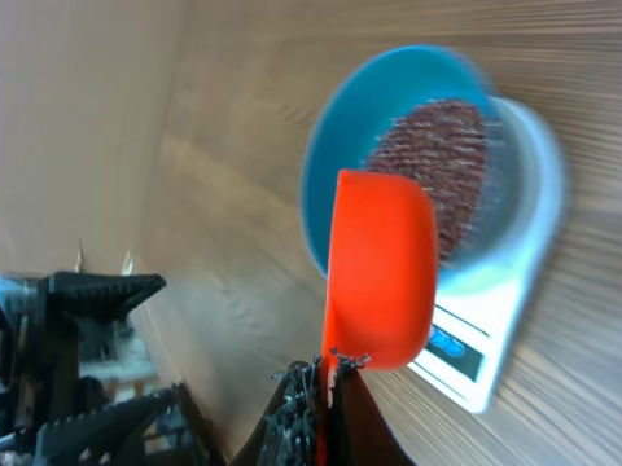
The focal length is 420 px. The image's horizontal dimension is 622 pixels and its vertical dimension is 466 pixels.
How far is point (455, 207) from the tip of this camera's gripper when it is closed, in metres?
0.210

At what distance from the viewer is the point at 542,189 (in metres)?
0.257

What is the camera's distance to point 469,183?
27.0 cm

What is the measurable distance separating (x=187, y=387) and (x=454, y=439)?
50.6cm

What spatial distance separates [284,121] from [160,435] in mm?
482

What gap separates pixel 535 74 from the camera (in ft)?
0.977

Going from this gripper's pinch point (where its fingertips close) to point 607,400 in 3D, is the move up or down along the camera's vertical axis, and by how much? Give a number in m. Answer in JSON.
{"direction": "down", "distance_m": 0.067}

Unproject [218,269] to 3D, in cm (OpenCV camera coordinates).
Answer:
(-14.3, 5.7, 66.4)

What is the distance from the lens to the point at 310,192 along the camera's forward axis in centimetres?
33.5

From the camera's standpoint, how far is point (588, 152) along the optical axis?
0.264 meters

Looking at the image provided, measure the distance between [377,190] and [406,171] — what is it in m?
0.205

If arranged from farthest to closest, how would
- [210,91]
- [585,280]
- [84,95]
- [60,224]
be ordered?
[60,224] > [84,95] > [210,91] > [585,280]

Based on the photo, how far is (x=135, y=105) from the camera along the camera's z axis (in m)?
0.910

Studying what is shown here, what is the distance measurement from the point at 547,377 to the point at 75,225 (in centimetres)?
95.5

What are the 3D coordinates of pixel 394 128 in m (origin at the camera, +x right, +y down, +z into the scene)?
(0.066, -0.082, 0.328)

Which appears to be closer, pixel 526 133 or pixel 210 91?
pixel 526 133

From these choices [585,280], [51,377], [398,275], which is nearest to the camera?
[398,275]

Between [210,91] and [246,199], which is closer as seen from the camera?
[246,199]

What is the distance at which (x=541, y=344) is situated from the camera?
0.905ft

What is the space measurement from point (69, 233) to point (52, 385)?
0.734m

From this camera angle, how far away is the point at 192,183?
2.572 feet

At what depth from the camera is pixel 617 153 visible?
25.1 cm

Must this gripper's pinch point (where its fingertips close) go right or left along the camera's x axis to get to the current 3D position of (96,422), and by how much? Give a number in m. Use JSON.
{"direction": "left", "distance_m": 0.139}

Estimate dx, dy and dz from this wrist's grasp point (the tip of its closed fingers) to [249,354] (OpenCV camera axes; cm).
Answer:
(-8.6, 12.7, 47.0)

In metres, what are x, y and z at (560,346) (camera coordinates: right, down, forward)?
(0.163, 0.074, 0.265)

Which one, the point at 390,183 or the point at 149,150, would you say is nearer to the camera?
the point at 390,183

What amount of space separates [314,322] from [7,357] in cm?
27.5
